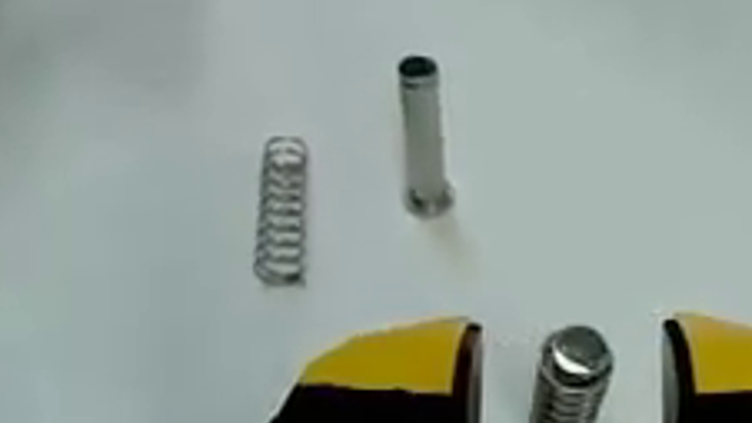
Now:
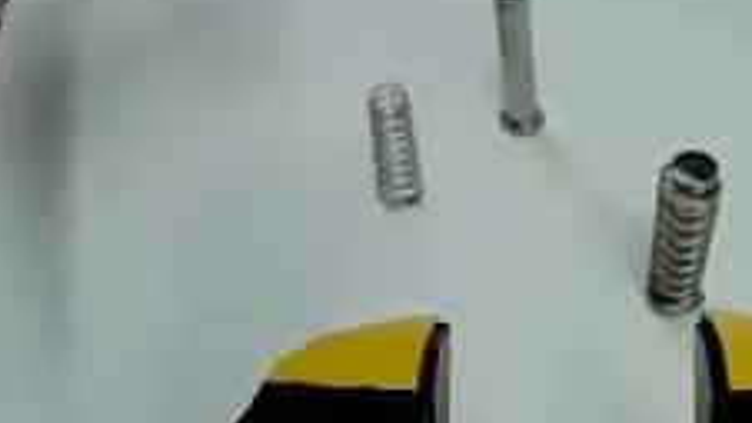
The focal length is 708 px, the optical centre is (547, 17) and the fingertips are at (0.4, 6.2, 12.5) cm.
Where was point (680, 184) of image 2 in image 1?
[563, 369]
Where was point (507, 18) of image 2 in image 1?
[413, 96]
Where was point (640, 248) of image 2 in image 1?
[523, 402]
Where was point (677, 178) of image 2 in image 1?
[560, 361]
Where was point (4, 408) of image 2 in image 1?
out of view
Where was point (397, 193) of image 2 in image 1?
[278, 267]
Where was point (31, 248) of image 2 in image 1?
out of view
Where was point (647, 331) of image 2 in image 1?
out of view
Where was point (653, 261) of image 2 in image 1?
[535, 421]
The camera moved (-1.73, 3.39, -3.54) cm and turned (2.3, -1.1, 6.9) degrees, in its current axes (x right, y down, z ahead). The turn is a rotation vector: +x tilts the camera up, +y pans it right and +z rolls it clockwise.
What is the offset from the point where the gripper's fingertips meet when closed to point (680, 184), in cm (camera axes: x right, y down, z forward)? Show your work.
In image 1: (563, 369)
Lens distortion: too large to triangulate
Estimated depth ≈ 16.9 cm
Right of the camera ≈ 3.3 cm
Down from the camera ≈ 4.1 cm
Offset = (right, down, depth) − fingertips = (3.3, 4.1, 16.9) − (0.4, 6.2, 12.5) = (2.9, -2.1, 4.4) cm
Between the fingers? no
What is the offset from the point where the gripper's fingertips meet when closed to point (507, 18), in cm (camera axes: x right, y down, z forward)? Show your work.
In image 1: (413, 96)
Lens distortion: small
Without the rotation = (413, 96) rotated by (-2.3, 1.1, -6.9) degrees = (438, 139)
Parallax in y = 139 − 18 = 121 px
Pixels from centre = 139 − 17 = 122 px
Depth = (focal length × move down − pixels from centre × move ahead) ÷ parallax = (708 × 3.39 − 122 × (-3.54)) ÷ 121 = (2400.12 − (-431.88)) ÷ 121 = 2832 ÷ 121 = 23.4 cm
Right of the camera = (x − centre x) × depth ÷ focal length = (507 − 547) × 23.4 ÷ 708 = -1.3 cm
Down from the camera = (y − centre y) × depth ÷ focal length = (18 − 17) × 23.4 ÷ 708 = 0.0 cm
Offset = (right, down, depth) − fingertips = (-1.3, 0.0, 23.4) − (0.4, 6.2, 12.5) = (-1.7, -6.2, 10.9) cm
Between the fingers? no
